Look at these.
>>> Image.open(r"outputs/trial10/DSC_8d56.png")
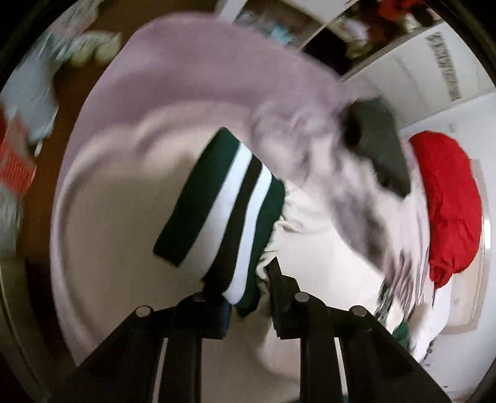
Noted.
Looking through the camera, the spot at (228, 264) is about 82 mm away.
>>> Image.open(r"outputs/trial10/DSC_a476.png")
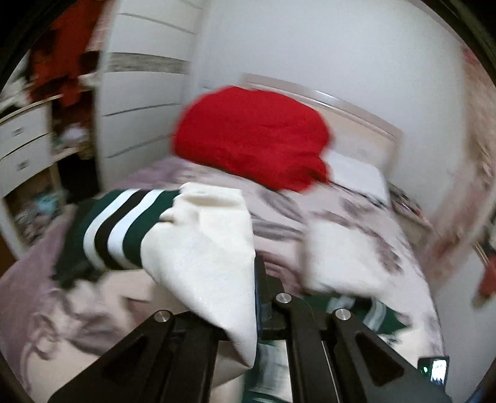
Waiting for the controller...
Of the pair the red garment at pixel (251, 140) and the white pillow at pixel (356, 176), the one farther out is the white pillow.
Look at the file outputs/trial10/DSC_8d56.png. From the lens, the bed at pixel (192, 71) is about 174 mm away.
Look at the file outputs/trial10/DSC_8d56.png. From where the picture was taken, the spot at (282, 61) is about 255 mm away.
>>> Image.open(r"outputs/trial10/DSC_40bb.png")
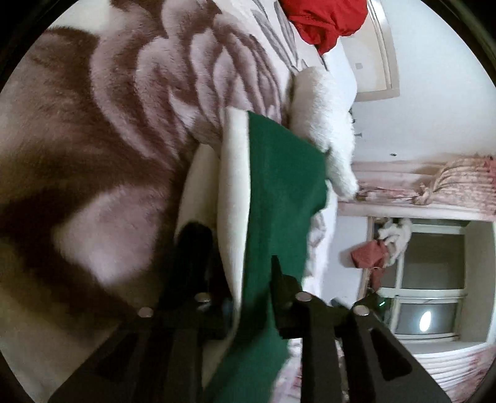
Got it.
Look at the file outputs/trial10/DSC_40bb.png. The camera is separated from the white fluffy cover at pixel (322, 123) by 261 mm.
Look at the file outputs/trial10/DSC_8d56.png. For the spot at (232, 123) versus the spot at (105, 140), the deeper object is the spot at (232, 123).
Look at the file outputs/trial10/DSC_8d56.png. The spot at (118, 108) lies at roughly 142 mm from the camera.
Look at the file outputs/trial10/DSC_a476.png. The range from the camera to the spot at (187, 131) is 949 mm.
